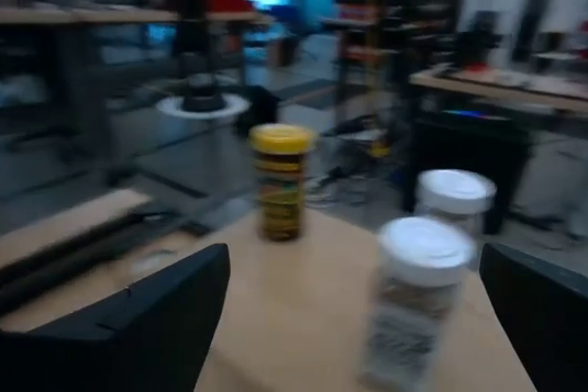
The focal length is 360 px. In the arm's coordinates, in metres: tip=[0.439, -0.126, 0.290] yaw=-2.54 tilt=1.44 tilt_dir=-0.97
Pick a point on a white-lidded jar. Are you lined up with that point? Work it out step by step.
White-lidded jar: pixel (426, 248)
Spot straight below the gripper: below the picture
Error right in the picture ≈ 0.048 m
Error up in the picture ≈ 0.069 m
Picture right, in the arm's axes = (cos(yaw), sin(yaw)) = (cos(-2.54), sin(-2.54)) = (-0.824, -0.566)
Picture up, in the arm's axes = (-sin(yaw), cos(yaw)) = (0.566, -0.824)
Move = error right × picture right + error up × picture up = 0.048 × (-0.824, -0.566) + 0.069 × (0.566, -0.824) = (0.000, -0.084) m
Target = tip + move = (0.439, -0.126) + (0.000, -0.084) = (0.439, -0.210) m
Distance to move = √(0.000² + (-0.084)²) = 0.084 m
Lined up (within 0.02 m)? 0.084 ≥ 0.02, so no
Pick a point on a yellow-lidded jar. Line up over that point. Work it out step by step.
Yellow-lidded jar: pixel (280, 141)
Spot straight below the gripper: below the picture
Error right in the picture ≈ -0.044 m
Error up in the picture ≈ 0.196 m
Picture right, in the arm's axes = (cos(yaw), sin(yaw)) = (cos(-2.54), sin(-2.54)) = (-0.824, -0.566)
Picture up, in the arm's axes = (-sin(yaw), cos(yaw)) = (0.566, -0.824)
Move = error right × picture right + error up × picture up = -0.044 × (-0.824, -0.566) + 0.196 × (0.566, -0.824) = (0.147, -0.137) m
Target = tip + move = (0.439, -0.126) + (0.147, -0.137) = (0.586, -0.263) m
Distance to move = √(0.147² + (-0.137)²) = 0.201 m
Lined up already (within 0.02 m)? 0.201 ≥ 0.02, so no
